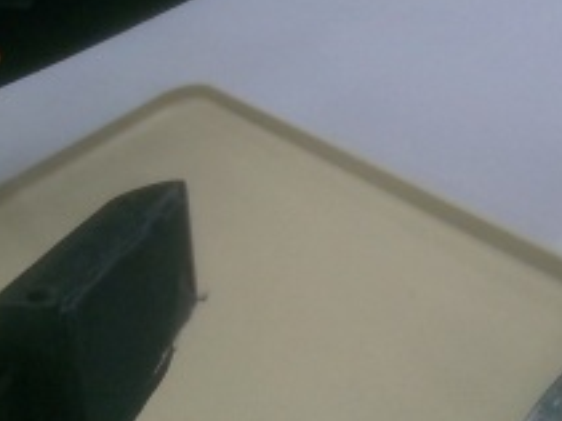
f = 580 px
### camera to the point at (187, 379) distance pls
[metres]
I'd say 0.272 metres.

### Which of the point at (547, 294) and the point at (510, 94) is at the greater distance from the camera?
Probably the point at (510, 94).

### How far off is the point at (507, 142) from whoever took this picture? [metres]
I'd estimate 0.330 metres.

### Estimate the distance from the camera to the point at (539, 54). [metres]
Somewhere near 0.387 metres.

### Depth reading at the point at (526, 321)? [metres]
Depth: 0.239 metres.

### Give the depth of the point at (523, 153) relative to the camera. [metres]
Looks like 0.320 metres.

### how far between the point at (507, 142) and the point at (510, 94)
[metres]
Estimated: 0.053 metres.

